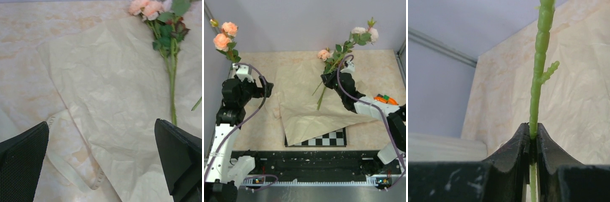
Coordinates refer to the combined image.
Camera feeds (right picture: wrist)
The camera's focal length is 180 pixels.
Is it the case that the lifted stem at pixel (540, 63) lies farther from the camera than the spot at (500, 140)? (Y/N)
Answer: N
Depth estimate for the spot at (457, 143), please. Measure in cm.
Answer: About 50.4 cm
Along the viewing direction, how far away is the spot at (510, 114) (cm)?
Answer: About 49.6 cm
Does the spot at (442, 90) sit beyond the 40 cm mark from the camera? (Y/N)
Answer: Y
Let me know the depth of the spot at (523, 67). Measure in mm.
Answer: About 505 mm
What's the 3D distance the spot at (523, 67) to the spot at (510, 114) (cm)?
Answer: About 13.4 cm
